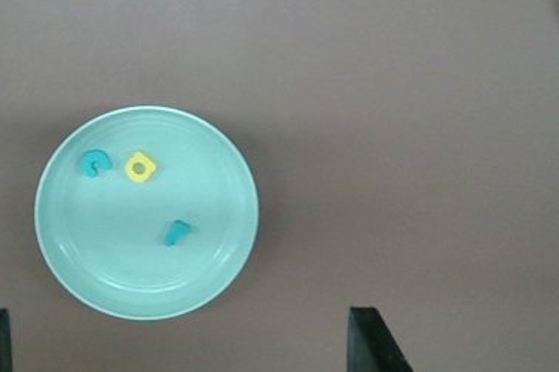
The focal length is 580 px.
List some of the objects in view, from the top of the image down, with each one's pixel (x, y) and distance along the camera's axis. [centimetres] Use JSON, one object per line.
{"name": "yellow letter", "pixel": [139, 167], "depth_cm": 52.8}
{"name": "light green plate", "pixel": [168, 244], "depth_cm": 53.5}

